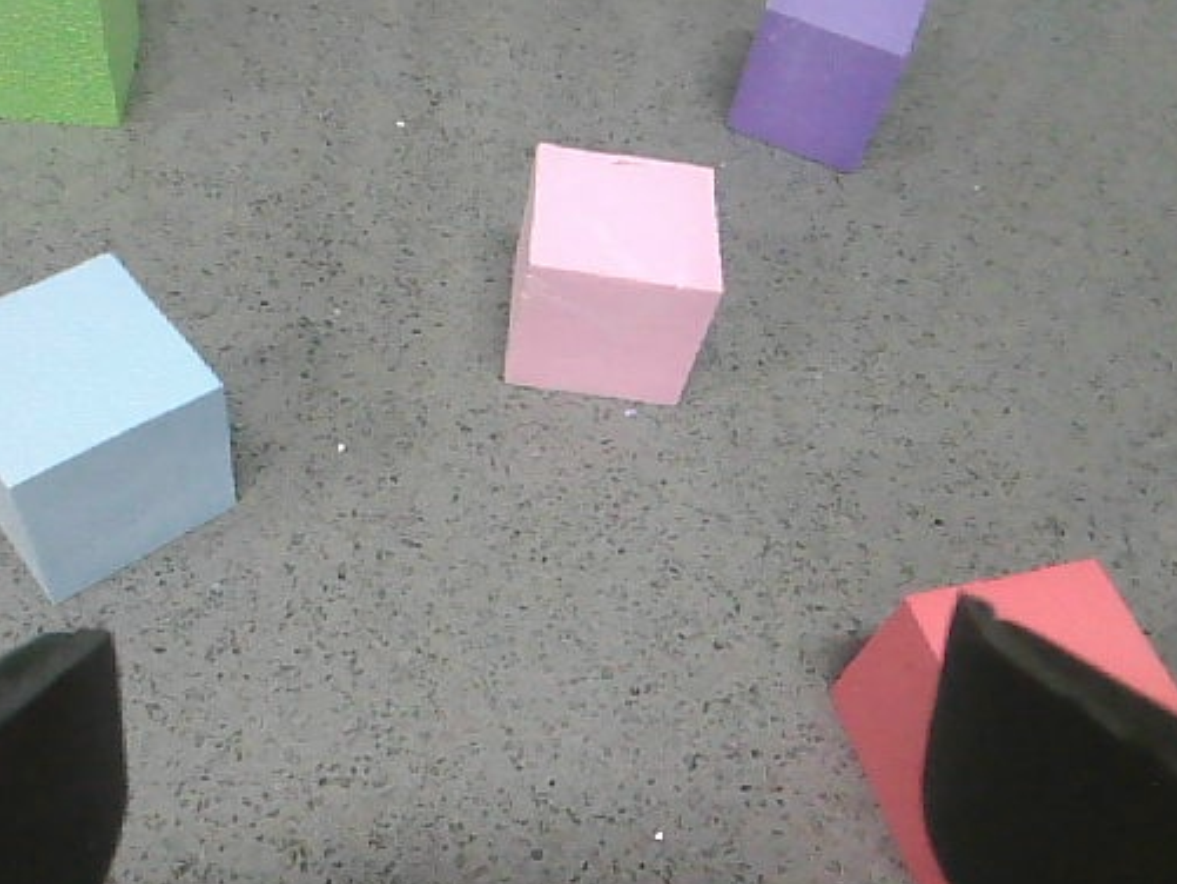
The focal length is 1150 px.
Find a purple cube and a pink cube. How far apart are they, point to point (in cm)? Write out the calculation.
Purple cube: pixel (832, 52), depth ≈ 46.5 cm
Pink cube: pixel (616, 273), depth ≈ 36.1 cm
Difference in the image plane ≈ 14.0 cm
Depth difference = 46.5 - 36.1 = 10.4 cm
Total distance = √(difference in the image plane² + depth difference²) = √(14.0² + 10.4²) = 17.4 cm
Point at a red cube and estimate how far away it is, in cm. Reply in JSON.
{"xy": [1065, 607], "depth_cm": 31.0}
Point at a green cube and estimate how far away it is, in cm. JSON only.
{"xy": [24, 12], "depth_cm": 41.2}
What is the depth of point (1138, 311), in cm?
47.4
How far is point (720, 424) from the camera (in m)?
0.407
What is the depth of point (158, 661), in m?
0.327
